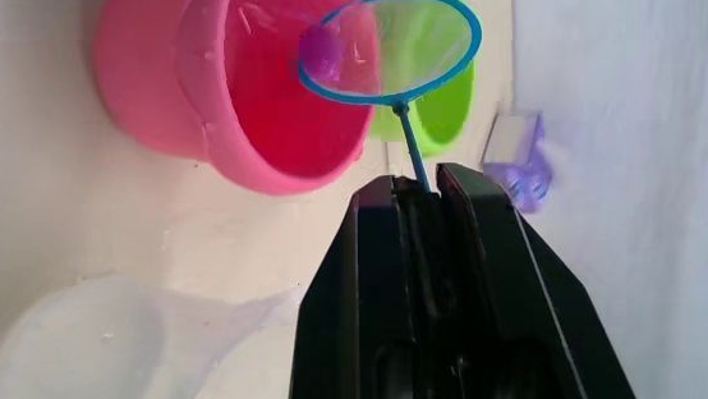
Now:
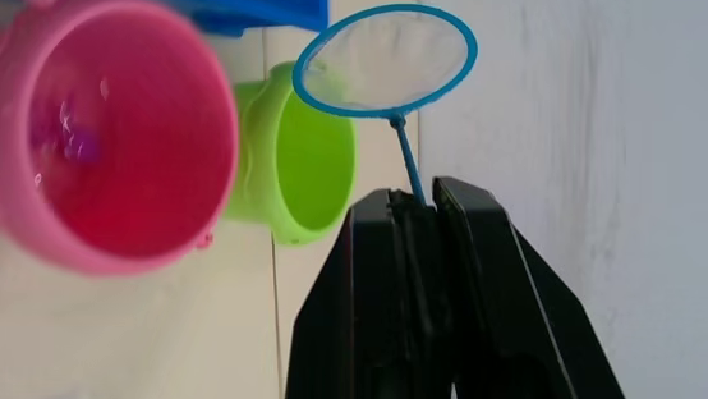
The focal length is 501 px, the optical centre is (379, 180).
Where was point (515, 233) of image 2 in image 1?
on the gripper
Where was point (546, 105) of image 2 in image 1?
out of view
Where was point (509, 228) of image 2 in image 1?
on the gripper
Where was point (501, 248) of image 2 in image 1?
on the gripper
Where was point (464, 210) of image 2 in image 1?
on the gripper
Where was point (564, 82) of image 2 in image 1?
out of view
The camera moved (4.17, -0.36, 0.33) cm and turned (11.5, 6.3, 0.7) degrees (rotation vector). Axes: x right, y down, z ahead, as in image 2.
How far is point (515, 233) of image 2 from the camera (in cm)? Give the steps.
Same point in image 1: it moves with the camera, so can't triangulate
Depth ≈ 7.0 cm
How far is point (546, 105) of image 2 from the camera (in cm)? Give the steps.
Same point in image 1: out of view, so can't triangulate
Depth ≈ 70.0 cm
